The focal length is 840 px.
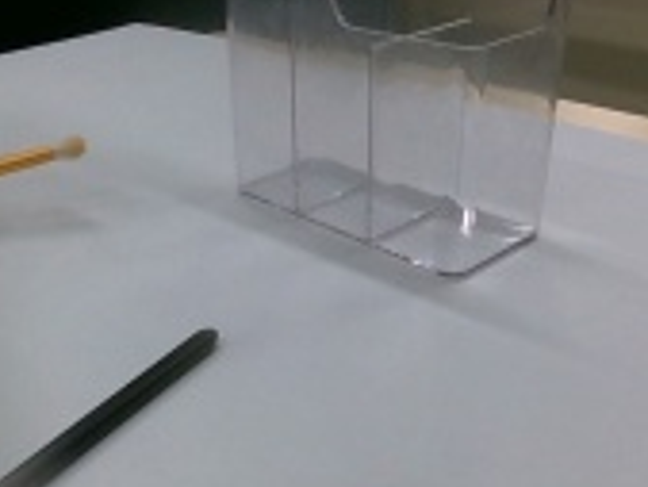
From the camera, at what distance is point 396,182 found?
1.021ft

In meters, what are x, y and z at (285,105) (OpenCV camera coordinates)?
(-0.016, -0.056, 0.341)

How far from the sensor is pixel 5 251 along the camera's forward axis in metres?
0.332

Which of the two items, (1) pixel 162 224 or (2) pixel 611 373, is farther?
(1) pixel 162 224

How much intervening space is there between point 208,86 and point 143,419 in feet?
1.157

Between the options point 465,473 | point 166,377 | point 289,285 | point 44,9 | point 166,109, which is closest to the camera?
point 465,473

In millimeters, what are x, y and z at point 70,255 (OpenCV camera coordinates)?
(-103, 5, 330)

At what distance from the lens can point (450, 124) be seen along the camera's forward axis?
0.286 meters

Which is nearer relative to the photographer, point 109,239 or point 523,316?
point 523,316

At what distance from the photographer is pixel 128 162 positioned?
422 mm

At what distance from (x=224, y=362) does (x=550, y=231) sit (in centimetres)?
15.6

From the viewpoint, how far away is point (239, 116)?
14.41 inches

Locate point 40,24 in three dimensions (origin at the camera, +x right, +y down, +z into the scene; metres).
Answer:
(-0.366, -0.281, 1.054)

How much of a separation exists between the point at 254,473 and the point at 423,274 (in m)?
0.124

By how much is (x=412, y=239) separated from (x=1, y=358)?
0.500 ft

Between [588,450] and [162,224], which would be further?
[162,224]

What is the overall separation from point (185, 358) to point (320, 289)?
6.6cm

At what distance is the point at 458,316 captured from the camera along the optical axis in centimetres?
28.8

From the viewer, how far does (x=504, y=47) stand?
28.1 cm

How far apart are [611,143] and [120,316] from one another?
10.79 inches

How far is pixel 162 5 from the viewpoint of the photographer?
46.63 inches

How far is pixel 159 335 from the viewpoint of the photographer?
27.5cm

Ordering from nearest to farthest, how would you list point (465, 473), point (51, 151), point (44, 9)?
point (465, 473), point (51, 151), point (44, 9)
